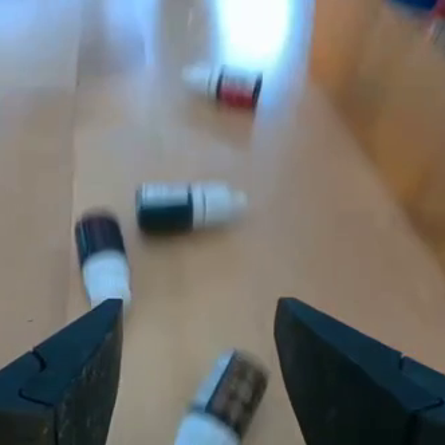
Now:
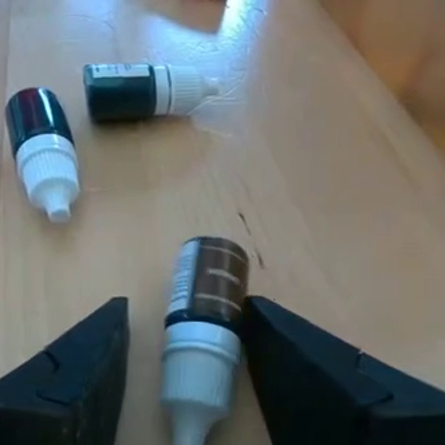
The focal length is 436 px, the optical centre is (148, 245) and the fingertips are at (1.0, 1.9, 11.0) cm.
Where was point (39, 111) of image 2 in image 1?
[102, 236]
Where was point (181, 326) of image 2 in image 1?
[198, 416]
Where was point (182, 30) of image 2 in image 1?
[219, 140]
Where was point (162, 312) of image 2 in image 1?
[187, 398]
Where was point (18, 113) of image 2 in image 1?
[85, 236]
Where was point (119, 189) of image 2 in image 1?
[163, 293]
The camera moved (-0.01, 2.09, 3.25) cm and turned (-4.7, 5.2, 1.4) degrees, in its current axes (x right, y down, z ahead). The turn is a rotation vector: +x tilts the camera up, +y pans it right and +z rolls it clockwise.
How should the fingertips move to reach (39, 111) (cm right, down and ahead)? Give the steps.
Same point in image 1: (102, 236)
Lens distortion: small
Corrected for the turn = (102, 236) rotated by (4.7, -5.2, -1.4) degrees = (60, 201)
Disparity in y = 201 - 111 = 90 px
Pixels from centre = 201 - 245 = -44 px
Depth = (focal length * move down - pixels from centre * move ahead) / disparity = (436 * 2.09 - (-44) * 3.25) / 90 = (911.24 - (-143)) / 90 = 1054.24 / 90 = 11.7 cm
Right of the camera = (x - centre x) * depth / focal length = (39 - 148) * 11.7 / 436 = -2.9 cm
Down from the camera = (y - centre y) * depth / focal length = (111 - 245) * 11.7 / 436 = -3.6 cm
Offset = (right, down, depth) - fingertips = (-2.9, -3.6, 11.7) - (1.0, 1.9, 11.0) = (-3.9, -5.5, 0.7) cm
Between the fingers? no
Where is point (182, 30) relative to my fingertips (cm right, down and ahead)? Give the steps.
Same point in image 1: (219, 140)
Lens distortion: small
Corrected for the turn = (219, 140) rotated by (4.7, -5.2, -1.4) degrees = (177, 101)
Disparity in y = 101 - 30 = 71 px
Pixels from centre = 101 - 245 = -144 px
Depth = (focal length * move down - pixels from centre * move ahead) / disparity = (436 * 2.09 - (-144) * 3.25) / 71 = (911.24 - (-468)) / 71 = 1379.24 / 71 = 19.4 cm
Right of the camera = (x - centre x) * depth / focal length = (182 - 148) * 19.4 / 436 = 1.5 cm
Down from the camera = (y - centre y) * depth / focal length = (30 - 245) * 19.4 / 436 = -9.6 cm
Offset = (right, down, depth) - fingertips = (1.5, -9.6, 19.4) - (1.0, 1.9, 11.0) = (0.5, -11.5, 8.4) cm
Between the fingers? no
